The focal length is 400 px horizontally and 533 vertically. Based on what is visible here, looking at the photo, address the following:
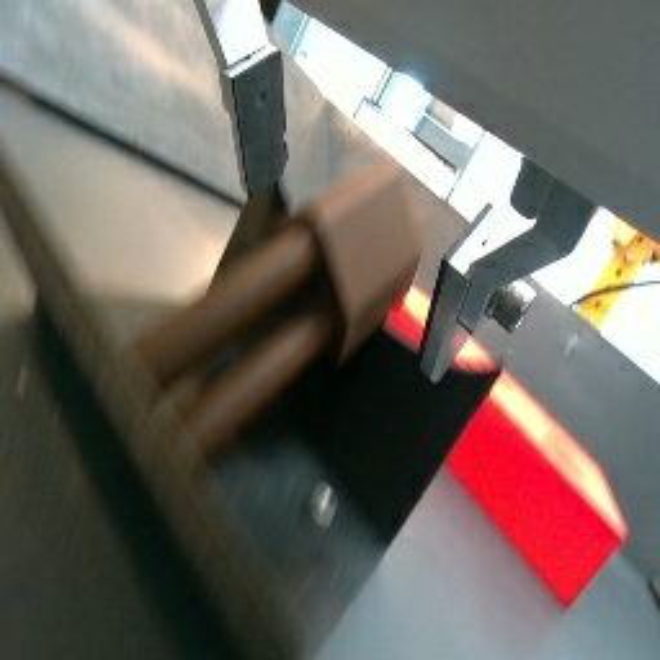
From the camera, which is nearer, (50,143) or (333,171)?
(50,143)

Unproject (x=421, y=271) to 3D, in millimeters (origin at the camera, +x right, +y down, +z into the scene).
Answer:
(142, -63, 579)

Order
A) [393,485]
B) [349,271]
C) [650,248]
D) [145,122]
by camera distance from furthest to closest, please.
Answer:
[650,248], [145,122], [393,485], [349,271]

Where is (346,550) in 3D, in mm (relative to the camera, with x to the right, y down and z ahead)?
(8, 56, 136)

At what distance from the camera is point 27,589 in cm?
7.7

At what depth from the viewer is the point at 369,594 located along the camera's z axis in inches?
5.51

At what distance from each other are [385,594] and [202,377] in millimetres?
89

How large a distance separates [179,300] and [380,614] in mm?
138

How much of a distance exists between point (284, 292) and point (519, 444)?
0.21 metres

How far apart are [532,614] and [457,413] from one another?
0.13 metres

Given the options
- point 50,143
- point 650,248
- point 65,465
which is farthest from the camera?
point 650,248

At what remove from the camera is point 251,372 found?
114mm

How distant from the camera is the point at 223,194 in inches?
15.89

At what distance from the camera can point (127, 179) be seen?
0.27m

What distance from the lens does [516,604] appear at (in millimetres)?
206

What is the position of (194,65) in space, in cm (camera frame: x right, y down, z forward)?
(-12.2, -18.9, 38.1)

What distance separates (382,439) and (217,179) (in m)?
0.31

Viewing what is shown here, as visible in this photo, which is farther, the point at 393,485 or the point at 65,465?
the point at 393,485

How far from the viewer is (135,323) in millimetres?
148

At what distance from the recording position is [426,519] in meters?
0.21

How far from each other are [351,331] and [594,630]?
245 mm

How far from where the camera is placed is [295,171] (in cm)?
53.7

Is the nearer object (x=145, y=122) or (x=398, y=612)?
(x=398, y=612)
